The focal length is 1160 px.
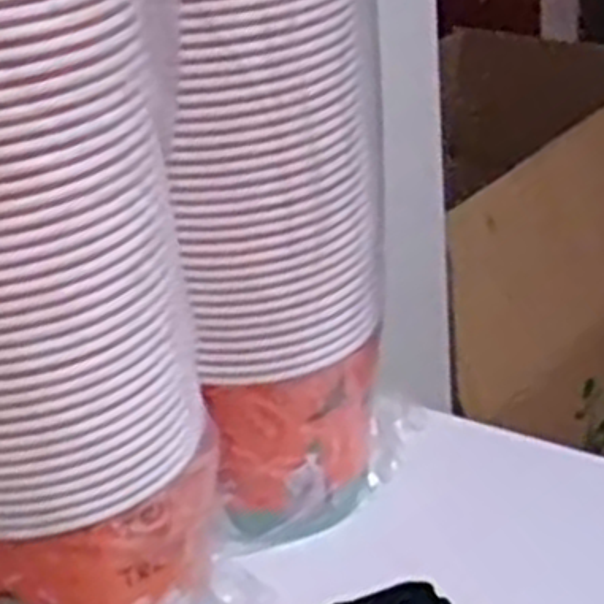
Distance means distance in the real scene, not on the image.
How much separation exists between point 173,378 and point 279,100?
15.2 cm

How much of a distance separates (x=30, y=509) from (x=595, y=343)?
1096mm

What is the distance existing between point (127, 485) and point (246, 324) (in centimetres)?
12.2

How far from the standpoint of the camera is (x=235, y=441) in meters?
0.689

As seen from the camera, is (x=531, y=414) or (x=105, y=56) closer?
(x=105, y=56)

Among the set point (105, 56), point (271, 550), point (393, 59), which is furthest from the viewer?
point (393, 59)

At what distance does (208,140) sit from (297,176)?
5.6 cm

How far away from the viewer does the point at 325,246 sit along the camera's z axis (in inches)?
25.56

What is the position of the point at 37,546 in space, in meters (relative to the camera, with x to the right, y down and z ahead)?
(-0.131, 0.120, 0.575)

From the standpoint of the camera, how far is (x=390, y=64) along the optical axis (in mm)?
1092

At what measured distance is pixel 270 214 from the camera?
625mm

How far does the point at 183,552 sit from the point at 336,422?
138 mm

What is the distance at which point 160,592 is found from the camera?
0.625 metres

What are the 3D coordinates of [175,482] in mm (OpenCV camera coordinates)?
(-65, 93, 601)

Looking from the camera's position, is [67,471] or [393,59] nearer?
[67,471]

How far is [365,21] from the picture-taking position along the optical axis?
0.641 meters

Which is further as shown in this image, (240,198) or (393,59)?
(393,59)

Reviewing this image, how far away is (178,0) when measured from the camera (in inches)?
21.20

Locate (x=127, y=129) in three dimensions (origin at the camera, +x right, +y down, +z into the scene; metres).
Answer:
(-0.078, -0.077, 0.518)

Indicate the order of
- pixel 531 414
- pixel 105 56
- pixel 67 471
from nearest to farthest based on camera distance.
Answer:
pixel 105 56, pixel 67 471, pixel 531 414

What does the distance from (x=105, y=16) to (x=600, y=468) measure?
19.11 inches

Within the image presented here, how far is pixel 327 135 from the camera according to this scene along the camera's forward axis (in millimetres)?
614

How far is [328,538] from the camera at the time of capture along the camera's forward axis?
75.2 cm
